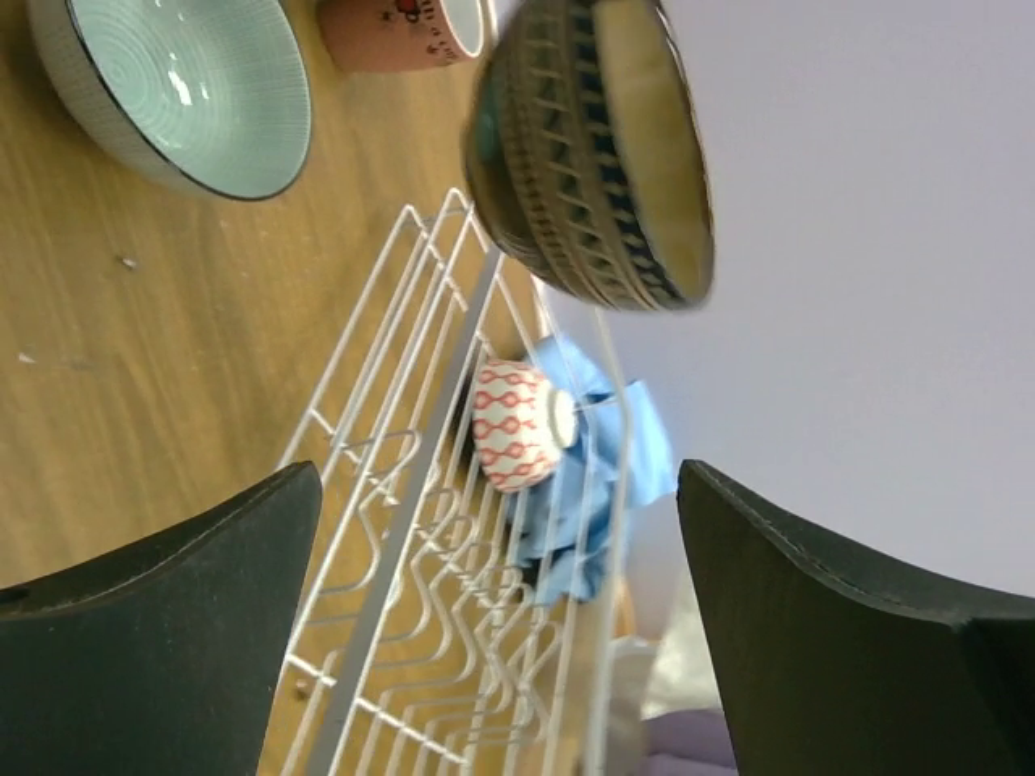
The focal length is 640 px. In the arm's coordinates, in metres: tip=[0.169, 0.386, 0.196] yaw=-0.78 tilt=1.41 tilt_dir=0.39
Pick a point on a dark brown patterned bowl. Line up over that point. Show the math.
Dark brown patterned bowl: at (584, 160)
Where the gripper would land: (9, 507)
Error right in the picture ≈ -0.001 m
Error up in the picture ≈ 0.078 m
Picture right, in the arm's axes = (cos(yaw), sin(yaw)) = (cos(-0.78), sin(-0.78)) = (0.711, -0.703)
Picture up, in the arm's axes = (-sin(yaw), cos(yaw)) = (0.703, 0.711)
Move = error right · picture right + error up · picture up = -0.001 · (0.711, -0.703) + 0.078 · (0.703, 0.711) = (0.054, 0.056) m
New position = tip + move = (0.169, 0.386) + (0.054, 0.056) = (0.223, 0.442) m
Length of the move = √(0.054² + 0.056²) = 0.078 m
Lined up before moving (within 0.02 m)? 0.078 ≥ 0.02, so no
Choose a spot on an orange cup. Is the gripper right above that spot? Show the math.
Orange cup: at (372, 36)
Where the gripper would land: (9, 507)
Error right in the picture ≈ 0.118 m
Error up in the picture ≈ 0.289 m
Picture right, in the arm's axes = (cos(yaw), sin(yaw)) = (cos(-0.78), sin(-0.78)) = (0.711, -0.703)
Picture up, in the arm's axes = (-sin(yaw), cos(yaw)) = (0.703, 0.711)
Move = error right · picture right + error up · picture up = 0.118 · (0.711, -0.703) + 0.289 · (0.703, 0.711) = (0.287, 0.123) m
New position = tip + move = (0.169, 0.386) + (0.287, 0.123) = (0.456, 0.509) m
Length of the move = √(0.287² + 0.123²) = 0.312 m
Lined up (within 0.02 m)? 0.312 ≥ 0.02, so no
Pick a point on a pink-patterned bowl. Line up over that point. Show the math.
Pink-patterned bowl: at (523, 429)
Where the gripper would land: (9, 507)
Error right in the picture ≈ 0.321 m
Error up in the picture ≈ 0.085 m
Picture right, in the arm's axes = (cos(yaw), sin(yaw)) = (cos(-0.78), sin(-0.78)) = (0.711, -0.703)
Picture up, in the arm's axes = (-sin(yaw), cos(yaw)) = (0.703, 0.711)
Move = error right · picture right + error up · picture up = 0.321 · (0.711, -0.703) + 0.085 · (0.703, 0.711) = (0.288, -0.165) m
New position = tip + move = (0.169, 0.386) + (0.288, -0.165) = (0.457, 0.221) m
Length of the move = √(0.288² + (-0.165)²) = 0.332 m
Lined up before moving (within 0.02 m)? 0.332 ≥ 0.02, so no
